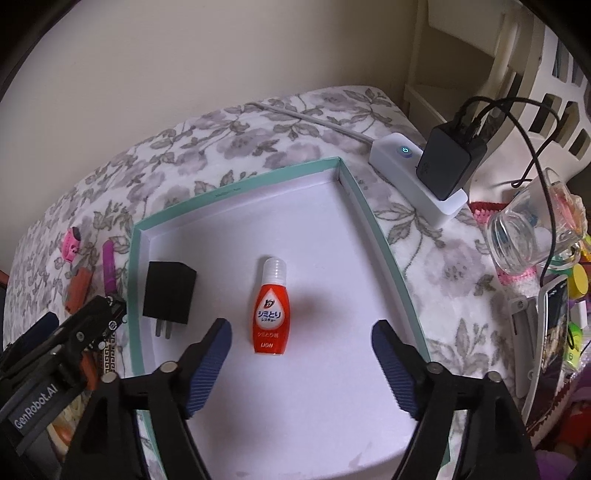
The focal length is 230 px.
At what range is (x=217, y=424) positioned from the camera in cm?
14.6

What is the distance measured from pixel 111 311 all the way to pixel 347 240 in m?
0.247

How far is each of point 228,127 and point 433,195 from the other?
29.4 centimetres

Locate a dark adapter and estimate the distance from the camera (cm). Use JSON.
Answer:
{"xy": [448, 166], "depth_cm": 14.7}

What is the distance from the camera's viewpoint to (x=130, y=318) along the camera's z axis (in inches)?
6.29

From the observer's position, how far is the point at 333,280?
7.40 inches

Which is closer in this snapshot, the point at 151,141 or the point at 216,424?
the point at 216,424

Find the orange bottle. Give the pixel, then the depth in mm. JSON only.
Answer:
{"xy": [269, 314], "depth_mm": 160}

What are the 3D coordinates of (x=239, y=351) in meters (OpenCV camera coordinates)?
(-0.049, 0.074, 0.170)

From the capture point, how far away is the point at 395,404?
0.143 metres

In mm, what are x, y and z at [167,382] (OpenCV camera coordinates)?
(-46, 43, 61)

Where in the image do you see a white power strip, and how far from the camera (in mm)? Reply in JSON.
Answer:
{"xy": [413, 174], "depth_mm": 196}

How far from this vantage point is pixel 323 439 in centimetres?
13.7

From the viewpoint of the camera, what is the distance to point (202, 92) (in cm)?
29.5

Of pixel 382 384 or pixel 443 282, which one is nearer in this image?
pixel 382 384

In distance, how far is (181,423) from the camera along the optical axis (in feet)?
0.150

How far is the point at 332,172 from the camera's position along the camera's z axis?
22.1 centimetres

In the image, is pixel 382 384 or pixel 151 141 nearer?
pixel 382 384

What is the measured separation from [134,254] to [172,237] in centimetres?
4.8

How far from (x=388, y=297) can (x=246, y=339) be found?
0.121 m
